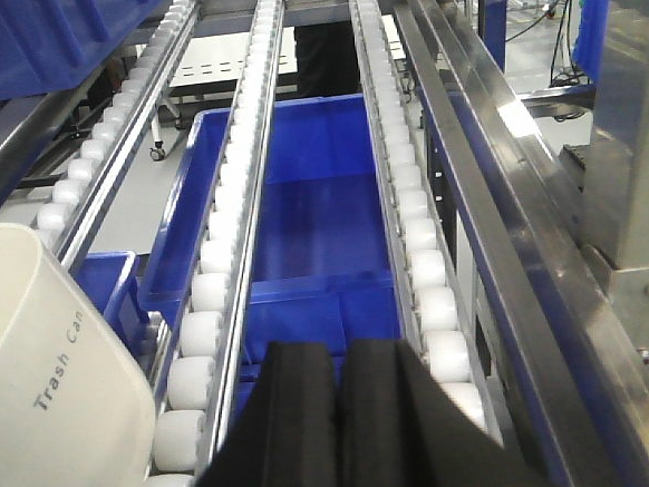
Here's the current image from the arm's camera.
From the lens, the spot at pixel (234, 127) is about 552 millimetres away.
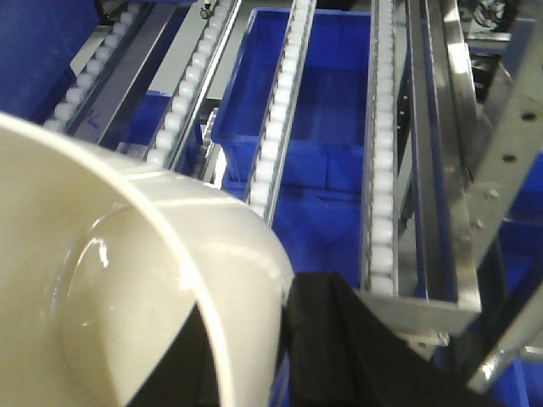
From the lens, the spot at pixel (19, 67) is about 562 millimetres away.
